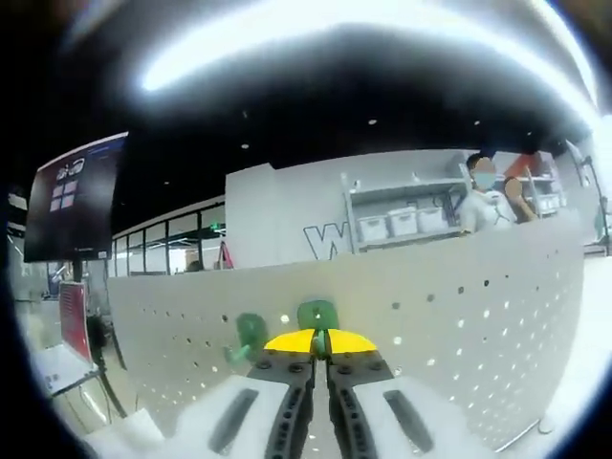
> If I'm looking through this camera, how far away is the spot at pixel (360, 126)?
Approx. 2.3 meters
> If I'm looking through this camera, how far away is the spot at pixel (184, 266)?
Approx. 3.5 meters
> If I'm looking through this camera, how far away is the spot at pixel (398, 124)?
Approx. 2.3 meters
